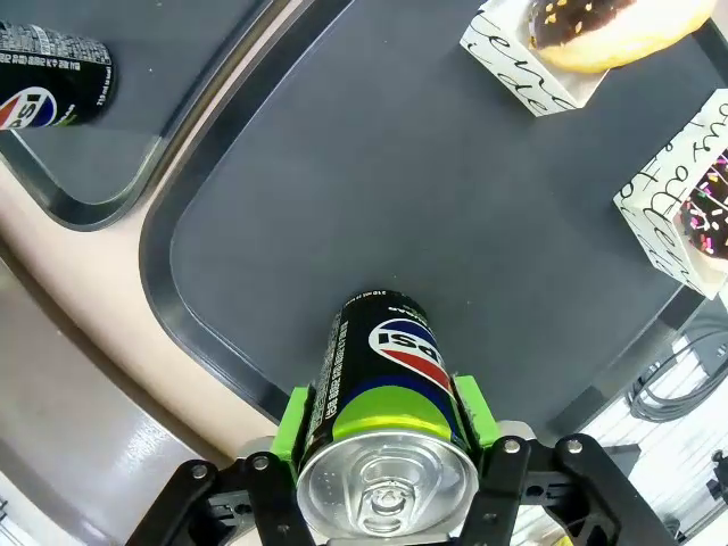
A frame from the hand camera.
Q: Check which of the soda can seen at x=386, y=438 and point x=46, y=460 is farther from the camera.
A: point x=46, y=460
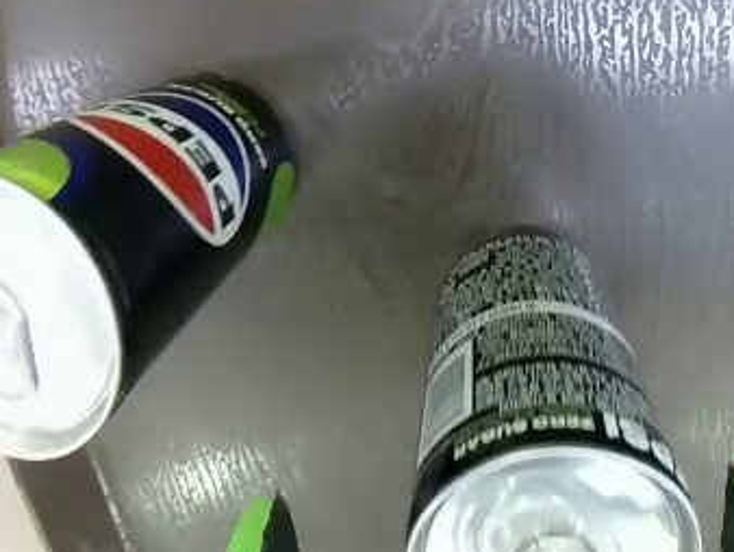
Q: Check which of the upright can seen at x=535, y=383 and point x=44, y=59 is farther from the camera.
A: point x=44, y=59
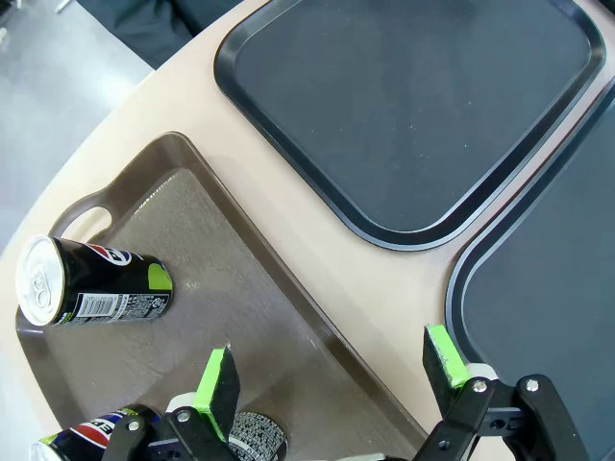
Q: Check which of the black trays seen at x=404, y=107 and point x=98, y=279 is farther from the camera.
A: the black trays seen at x=404, y=107
